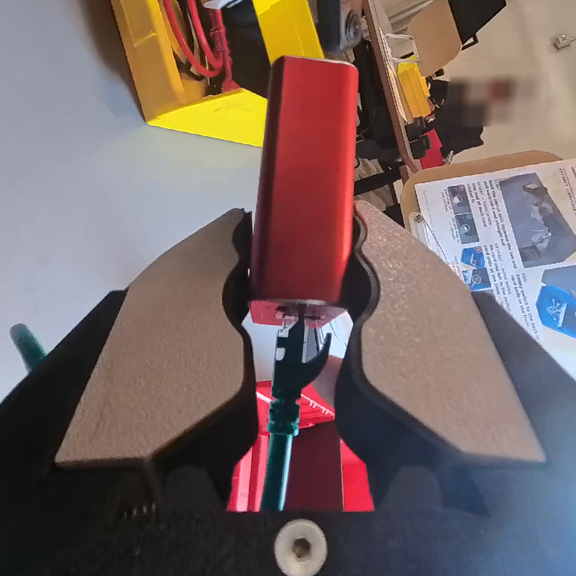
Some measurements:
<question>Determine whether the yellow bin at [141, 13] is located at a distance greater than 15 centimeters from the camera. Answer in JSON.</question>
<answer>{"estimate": true}</answer>
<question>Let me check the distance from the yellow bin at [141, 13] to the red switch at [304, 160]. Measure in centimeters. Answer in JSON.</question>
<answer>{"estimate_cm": 32.3}</answer>
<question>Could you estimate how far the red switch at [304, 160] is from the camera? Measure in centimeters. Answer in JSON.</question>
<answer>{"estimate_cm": 10.2}</answer>
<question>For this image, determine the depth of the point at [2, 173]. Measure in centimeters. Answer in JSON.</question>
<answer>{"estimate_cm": 25.7}</answer>
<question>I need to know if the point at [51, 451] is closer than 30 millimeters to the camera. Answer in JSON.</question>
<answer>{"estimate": false}</answer>
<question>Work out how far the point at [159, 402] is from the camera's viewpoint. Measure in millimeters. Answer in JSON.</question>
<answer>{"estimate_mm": 73}</answer>
